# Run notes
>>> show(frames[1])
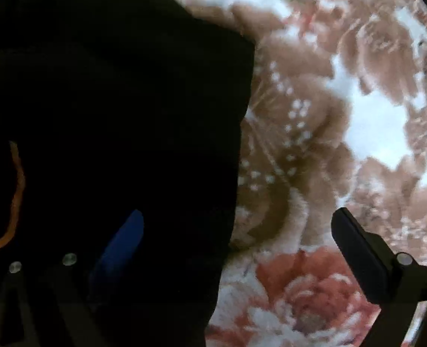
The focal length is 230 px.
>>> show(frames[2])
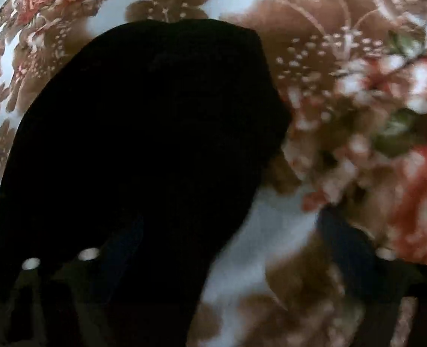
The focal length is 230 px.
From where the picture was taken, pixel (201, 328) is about 0.126 metres away.
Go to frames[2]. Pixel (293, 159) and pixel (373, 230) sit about 0.071 metres from each other.
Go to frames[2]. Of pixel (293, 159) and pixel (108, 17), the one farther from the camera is pixel (108, 17).
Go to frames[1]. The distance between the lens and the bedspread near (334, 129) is 0.154 metres.
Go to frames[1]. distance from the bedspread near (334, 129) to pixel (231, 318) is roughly 0.155 metres
